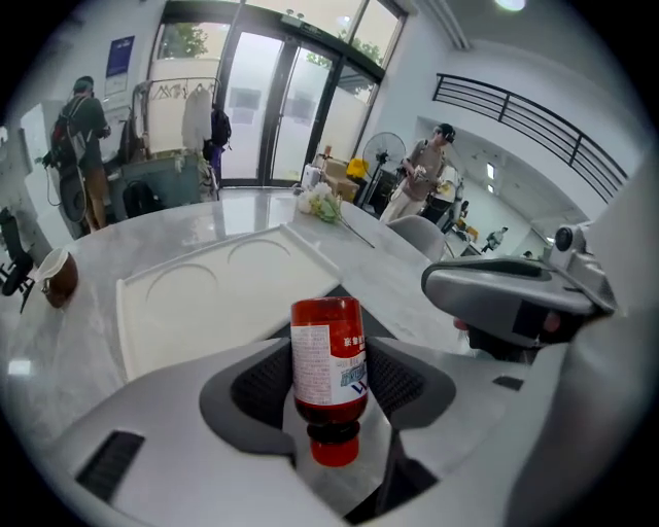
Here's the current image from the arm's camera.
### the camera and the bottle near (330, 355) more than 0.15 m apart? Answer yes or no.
No

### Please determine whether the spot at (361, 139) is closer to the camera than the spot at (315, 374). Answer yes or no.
No

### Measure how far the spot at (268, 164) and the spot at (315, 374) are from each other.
2.9 m

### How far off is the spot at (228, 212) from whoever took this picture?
0.4 m

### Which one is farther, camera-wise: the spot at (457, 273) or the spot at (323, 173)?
The spot at (323, 173)

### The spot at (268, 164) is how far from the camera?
2.2 m

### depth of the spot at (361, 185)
2.9 m

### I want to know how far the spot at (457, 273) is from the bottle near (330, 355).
0.1 m

